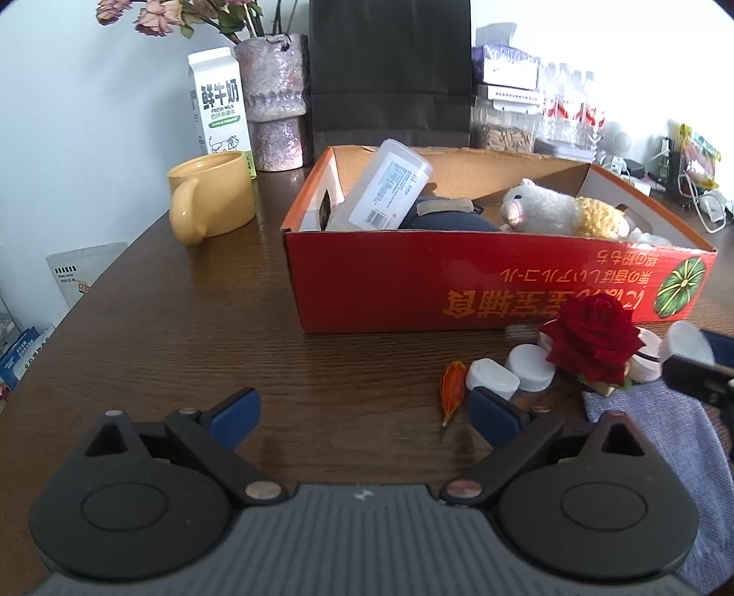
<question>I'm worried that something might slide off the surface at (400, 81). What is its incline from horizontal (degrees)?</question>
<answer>87</answer>
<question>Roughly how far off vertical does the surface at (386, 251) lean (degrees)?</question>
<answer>3</answer>
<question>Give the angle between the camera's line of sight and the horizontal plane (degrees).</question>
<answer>37</answer>
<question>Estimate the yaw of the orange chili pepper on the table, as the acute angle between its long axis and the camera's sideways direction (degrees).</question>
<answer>77</answer>
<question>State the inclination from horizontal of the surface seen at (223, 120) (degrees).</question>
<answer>89</answer>
